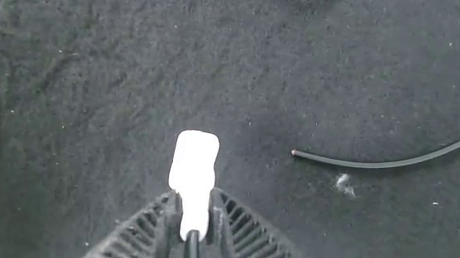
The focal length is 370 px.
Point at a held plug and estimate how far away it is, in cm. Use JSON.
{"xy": [193, 162], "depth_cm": 13.9}
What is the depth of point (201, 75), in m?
0.18
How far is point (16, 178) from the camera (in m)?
0.18
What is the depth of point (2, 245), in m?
0.18
